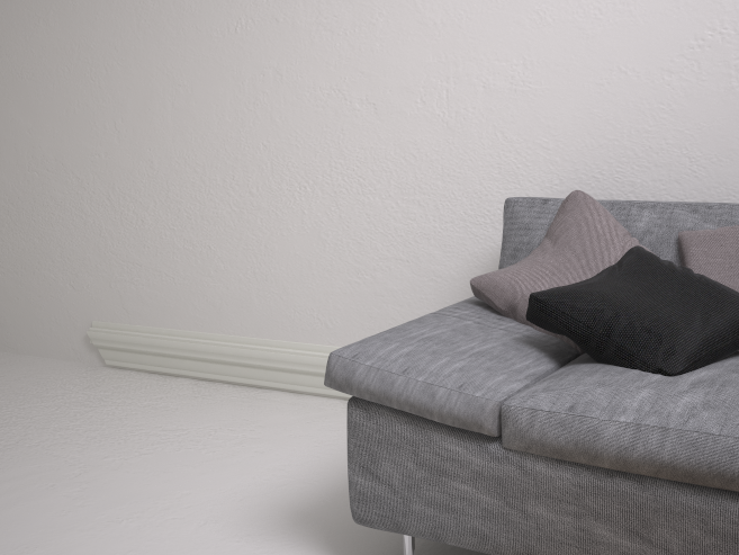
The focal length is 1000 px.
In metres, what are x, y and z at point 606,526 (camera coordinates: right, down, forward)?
(0.45, 0.47, 1.91)

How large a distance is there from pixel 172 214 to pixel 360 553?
1.94 metres

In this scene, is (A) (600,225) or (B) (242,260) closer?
(A) (600,225)

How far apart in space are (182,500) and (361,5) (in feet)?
5.57

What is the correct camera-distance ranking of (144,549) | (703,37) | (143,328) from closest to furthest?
(144,549), (703,37), (143,328)

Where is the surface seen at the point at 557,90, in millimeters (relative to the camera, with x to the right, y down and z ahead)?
(573, -570, 3013)

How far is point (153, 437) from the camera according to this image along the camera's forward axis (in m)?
3.29

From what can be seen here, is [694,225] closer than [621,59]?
Yes

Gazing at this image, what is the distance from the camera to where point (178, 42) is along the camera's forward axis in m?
3.77

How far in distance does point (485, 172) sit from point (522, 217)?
0.42m

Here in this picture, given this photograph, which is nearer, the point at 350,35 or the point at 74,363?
the point at 350,35

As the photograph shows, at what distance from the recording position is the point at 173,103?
3827 millimetres

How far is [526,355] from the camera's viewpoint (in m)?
2.25

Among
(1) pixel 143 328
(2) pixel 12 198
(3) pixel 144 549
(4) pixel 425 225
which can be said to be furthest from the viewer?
(2) pixel 12 198

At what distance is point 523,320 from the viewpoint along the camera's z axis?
2.49m

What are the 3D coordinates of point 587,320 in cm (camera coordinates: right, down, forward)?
(48, 9, 217)

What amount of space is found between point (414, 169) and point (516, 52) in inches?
20.6

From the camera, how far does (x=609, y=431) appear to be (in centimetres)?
187

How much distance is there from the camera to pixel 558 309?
87.3 inches

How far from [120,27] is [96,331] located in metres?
1.26

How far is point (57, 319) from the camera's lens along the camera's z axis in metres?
4.37

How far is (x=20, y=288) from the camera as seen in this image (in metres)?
4.47

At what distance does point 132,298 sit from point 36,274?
1.90 ft
